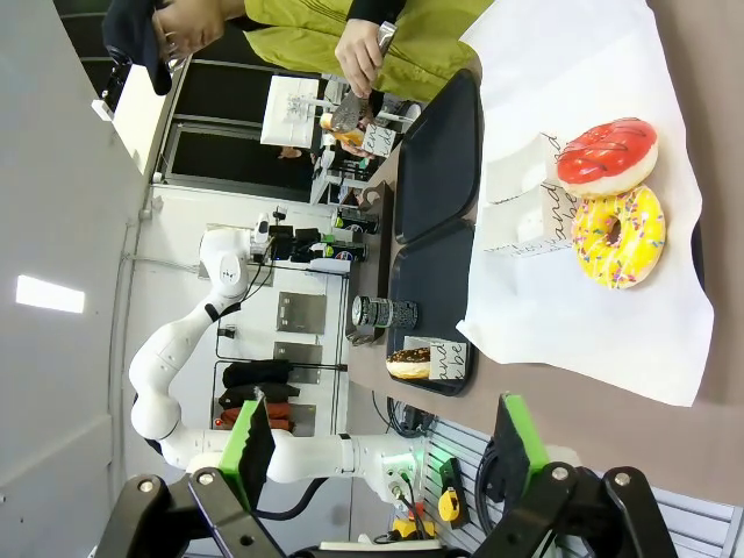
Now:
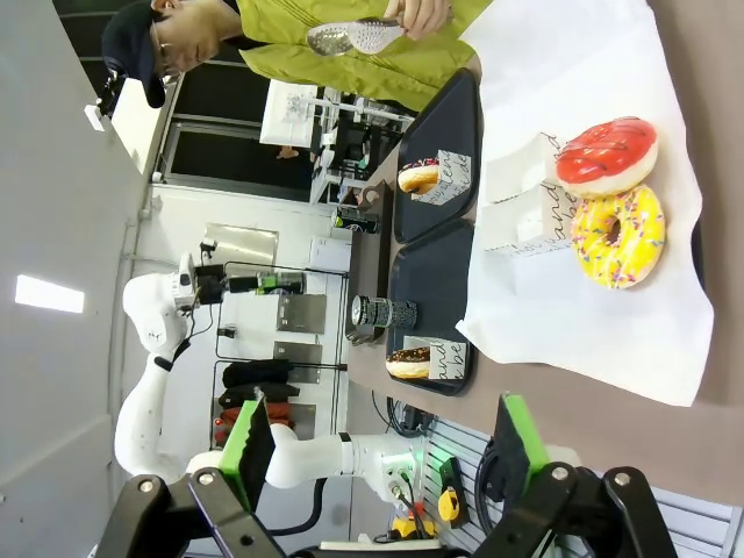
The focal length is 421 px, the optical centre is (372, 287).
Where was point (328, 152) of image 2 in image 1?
[328, 153]
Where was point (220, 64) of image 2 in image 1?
[220, 64]
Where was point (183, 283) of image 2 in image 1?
moved
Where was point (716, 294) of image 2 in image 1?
[716, 294]
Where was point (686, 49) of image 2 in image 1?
[686, 50]
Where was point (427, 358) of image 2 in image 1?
[427, 358]
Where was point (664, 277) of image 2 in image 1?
[664, 277]
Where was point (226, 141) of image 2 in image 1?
[226, 141]
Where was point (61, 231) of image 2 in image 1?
[61, 232]
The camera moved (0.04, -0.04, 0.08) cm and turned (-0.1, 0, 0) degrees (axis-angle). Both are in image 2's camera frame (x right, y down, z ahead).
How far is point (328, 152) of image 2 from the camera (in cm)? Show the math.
In image 1: (328, 153)
Lens distortion: small
With the camera's turn undone = (328, 153) rotated by (0.1, 0, 0) degrees = (328, 152)
Parallax in x = 328 - 328 = 0 px, too small to triangulate
Estimated depth ~ 310.0 cm
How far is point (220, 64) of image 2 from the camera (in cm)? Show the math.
In image 1: (220, 64)
Lens distortion: too large to triangulate
Estimated depth ~ 399.8 cm
